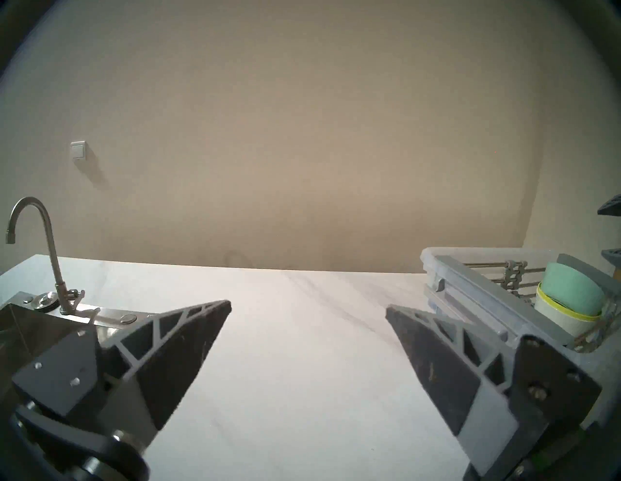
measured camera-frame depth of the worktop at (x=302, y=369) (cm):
41.5
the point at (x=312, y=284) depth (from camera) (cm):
72.2
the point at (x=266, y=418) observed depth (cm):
31.9
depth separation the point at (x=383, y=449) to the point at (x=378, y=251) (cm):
82.1
